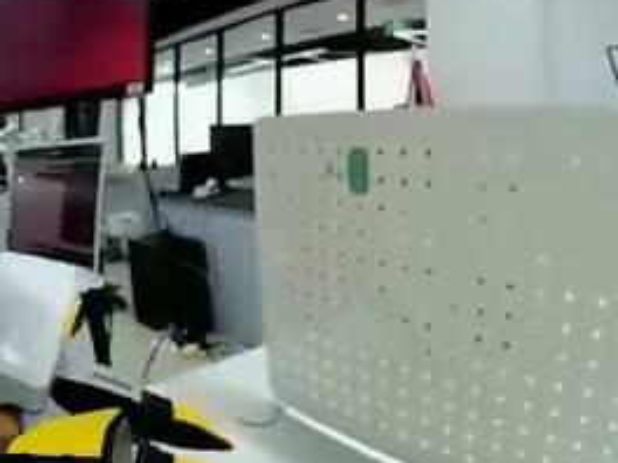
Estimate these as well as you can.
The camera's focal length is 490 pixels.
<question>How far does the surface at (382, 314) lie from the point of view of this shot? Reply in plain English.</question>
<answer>The depth is 0.47 metres.</answer>
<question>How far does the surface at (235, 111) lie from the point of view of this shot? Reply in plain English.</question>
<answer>The depth is 5.15 metres.</answer>
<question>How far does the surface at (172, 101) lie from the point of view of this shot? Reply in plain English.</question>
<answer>The depth is 5.50 metres.</answer>
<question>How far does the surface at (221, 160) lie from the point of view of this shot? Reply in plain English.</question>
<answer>The depth is 3.00 metres.</answer>
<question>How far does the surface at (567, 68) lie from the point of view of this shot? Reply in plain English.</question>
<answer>The depth is 2.39 metres.</answer>
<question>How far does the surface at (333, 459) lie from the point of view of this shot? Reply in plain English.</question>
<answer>The depth is 0.51 metres.</answer>
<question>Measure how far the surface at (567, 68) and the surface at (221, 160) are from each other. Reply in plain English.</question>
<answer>I get 2.12 metres.</answer>
